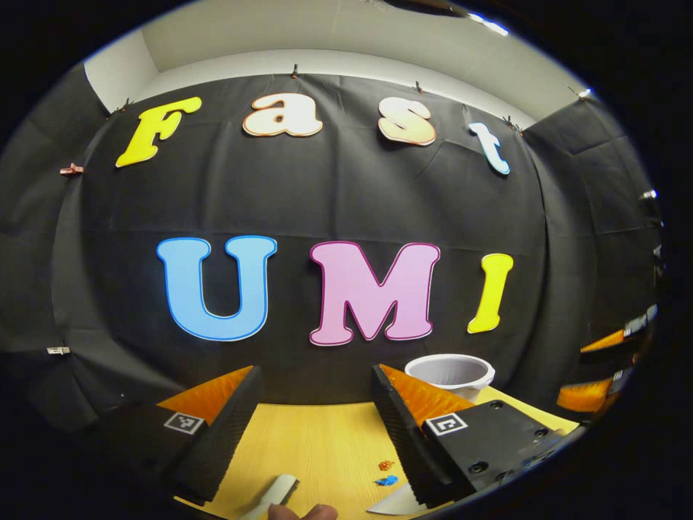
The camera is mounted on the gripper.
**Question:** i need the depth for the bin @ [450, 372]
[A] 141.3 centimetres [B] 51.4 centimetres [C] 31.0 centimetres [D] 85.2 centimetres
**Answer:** B

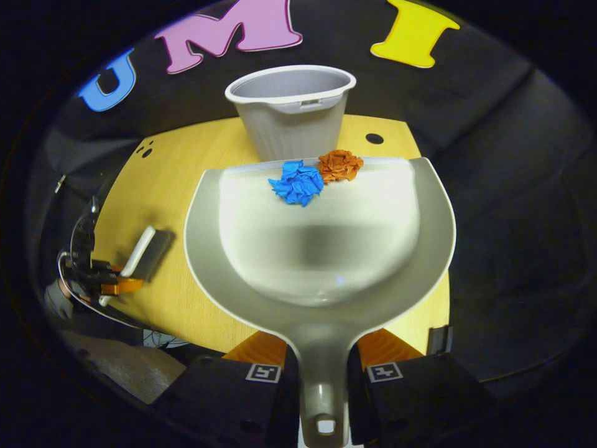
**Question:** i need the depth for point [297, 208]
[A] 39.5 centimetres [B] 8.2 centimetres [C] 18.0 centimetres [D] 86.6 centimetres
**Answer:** C

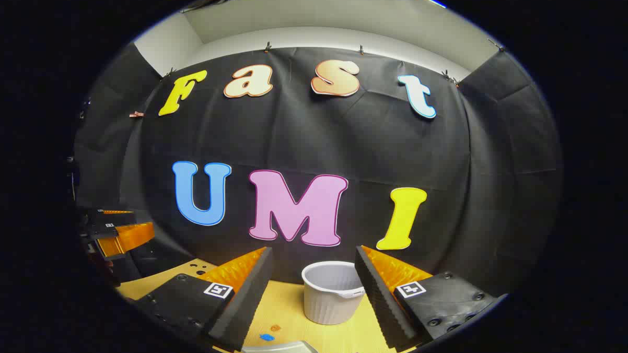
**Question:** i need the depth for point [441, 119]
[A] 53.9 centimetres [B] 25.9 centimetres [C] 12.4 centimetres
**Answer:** A

